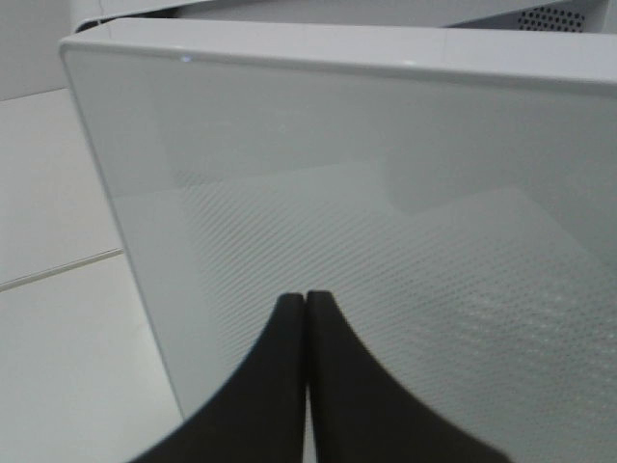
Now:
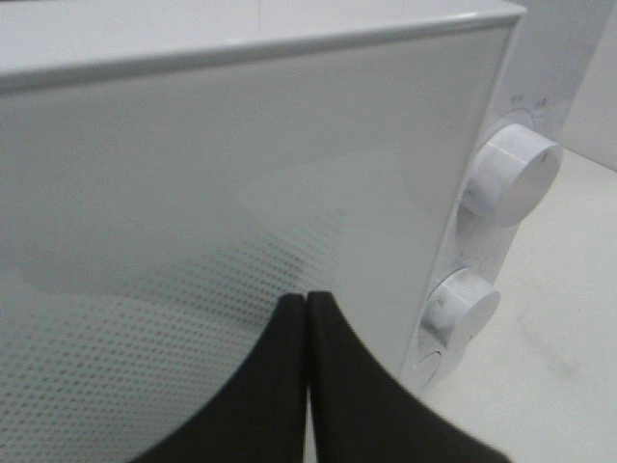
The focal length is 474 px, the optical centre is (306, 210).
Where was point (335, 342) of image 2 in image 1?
on the gripper
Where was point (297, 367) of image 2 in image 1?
on the gripper
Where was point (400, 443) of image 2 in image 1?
on the gripper
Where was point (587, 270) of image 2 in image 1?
out of view
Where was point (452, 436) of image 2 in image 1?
on the gripper
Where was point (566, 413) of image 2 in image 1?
out of view
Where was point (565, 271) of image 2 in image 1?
out of view
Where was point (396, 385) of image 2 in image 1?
on the gripper
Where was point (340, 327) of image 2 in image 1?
on the gripper
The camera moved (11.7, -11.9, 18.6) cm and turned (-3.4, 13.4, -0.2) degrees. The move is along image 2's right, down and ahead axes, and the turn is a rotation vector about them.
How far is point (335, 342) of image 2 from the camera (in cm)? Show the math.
Same point in image 1: it moves with the camera, so can't triangulate
Depth by eye: about 9.1 cm
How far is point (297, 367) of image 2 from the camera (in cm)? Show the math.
Same point in image 1: it moves with the camera, so can't triangulate
Depth by eye: about 8.5 cm
